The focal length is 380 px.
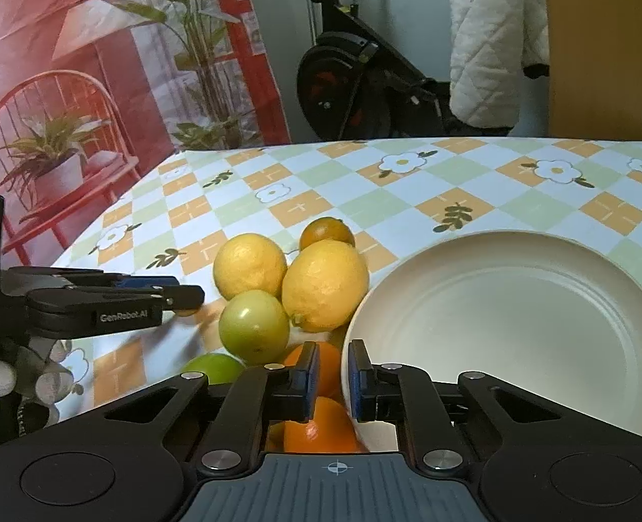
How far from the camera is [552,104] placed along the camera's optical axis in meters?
0.513

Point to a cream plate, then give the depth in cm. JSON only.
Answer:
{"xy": [516, 326], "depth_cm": 21.7}

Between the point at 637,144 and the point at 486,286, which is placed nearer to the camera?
the point at 486,286

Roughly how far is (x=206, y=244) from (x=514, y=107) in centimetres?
70.6

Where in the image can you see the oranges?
[317, 423]

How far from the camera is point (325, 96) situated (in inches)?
52.49

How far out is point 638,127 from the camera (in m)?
0.406

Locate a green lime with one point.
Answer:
[214, 367]

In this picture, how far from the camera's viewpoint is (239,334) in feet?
0.764

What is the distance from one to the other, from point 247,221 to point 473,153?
274 millimetres

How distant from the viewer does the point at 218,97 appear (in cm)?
103.2

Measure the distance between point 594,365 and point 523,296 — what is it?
0.072 metres

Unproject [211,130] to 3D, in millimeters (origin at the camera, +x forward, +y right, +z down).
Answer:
(1063, -334, -393)

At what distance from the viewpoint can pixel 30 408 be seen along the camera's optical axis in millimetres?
175

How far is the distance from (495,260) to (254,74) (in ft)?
3.490

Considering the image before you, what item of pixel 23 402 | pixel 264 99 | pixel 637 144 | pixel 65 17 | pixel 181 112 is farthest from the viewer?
pixel 264 99

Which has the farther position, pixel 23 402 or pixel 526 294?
pixel 526 294

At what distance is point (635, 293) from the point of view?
0.581 ft

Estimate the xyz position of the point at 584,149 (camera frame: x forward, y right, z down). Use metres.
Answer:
(0.369, 0.323, -0.139)

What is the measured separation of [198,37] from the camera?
90.9cm
